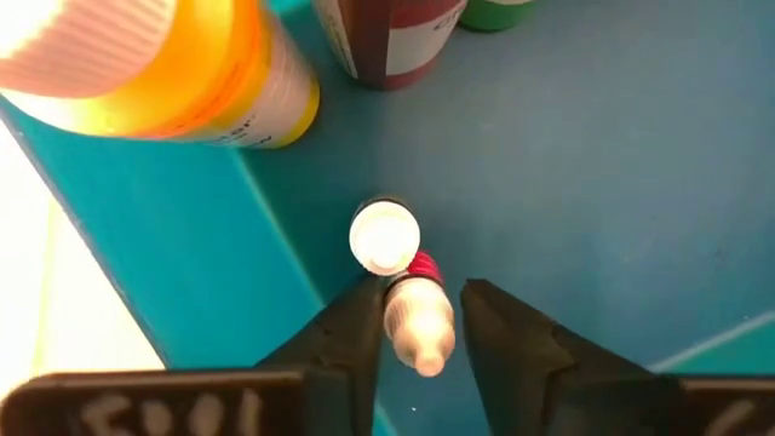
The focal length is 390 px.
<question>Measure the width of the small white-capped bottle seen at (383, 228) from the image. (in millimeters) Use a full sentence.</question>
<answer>The span of the small white-capped bottle seen at (383, 228) from edge to edge is 18 mm.</answer>
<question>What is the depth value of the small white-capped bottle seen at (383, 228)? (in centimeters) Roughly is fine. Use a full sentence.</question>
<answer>The small white-capped bottle seen at (383, 228) is at a depth of 9 cm.</answer>
